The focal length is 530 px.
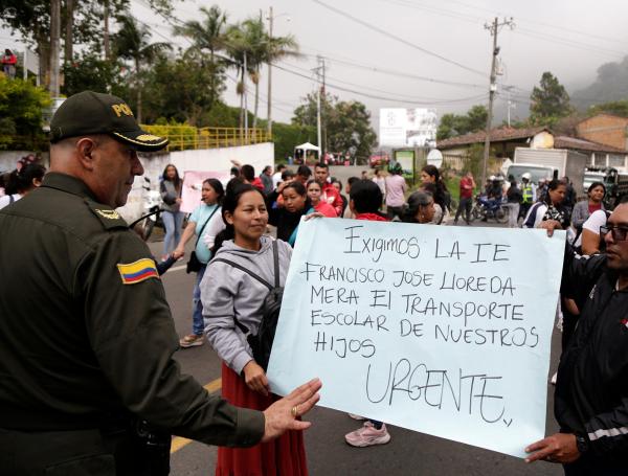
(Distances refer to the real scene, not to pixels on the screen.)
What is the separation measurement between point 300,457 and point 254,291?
854 mm

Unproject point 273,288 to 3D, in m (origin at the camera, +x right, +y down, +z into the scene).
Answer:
(-0.19, 0.24, 2.51)

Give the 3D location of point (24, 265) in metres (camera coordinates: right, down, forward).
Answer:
(-0.73, 0.07, 1.33)

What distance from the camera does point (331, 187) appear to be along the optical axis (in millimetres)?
7316

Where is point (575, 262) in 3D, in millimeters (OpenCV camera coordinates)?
(1088, 100, 2193)

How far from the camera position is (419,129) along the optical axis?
6538 centimetres

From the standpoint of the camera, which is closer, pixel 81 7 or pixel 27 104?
pixel 27 104

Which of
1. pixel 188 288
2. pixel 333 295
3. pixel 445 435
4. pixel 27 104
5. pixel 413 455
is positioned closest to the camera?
pixel 445 435

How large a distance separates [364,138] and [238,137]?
45.0 metres

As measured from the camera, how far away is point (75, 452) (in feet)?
4.44

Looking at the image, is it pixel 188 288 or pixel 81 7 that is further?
pixel 81 7

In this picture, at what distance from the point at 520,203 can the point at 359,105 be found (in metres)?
62.8

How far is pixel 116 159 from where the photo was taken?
4.98 ft

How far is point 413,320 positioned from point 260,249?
3.08 ft

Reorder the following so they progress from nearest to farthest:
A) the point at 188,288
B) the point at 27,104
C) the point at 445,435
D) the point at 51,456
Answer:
1. the point at 51,456
2. the point at 445,435
3. the point at 188,288
4. the point at 27,104

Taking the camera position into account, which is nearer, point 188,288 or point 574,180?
point 188,288

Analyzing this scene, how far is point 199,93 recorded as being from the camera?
30672 mm

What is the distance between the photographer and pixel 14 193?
519cm

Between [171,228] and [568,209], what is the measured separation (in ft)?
18.7

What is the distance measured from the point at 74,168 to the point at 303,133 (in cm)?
6202

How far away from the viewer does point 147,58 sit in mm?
30828

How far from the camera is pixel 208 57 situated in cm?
3675

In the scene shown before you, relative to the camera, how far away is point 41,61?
22.8 m
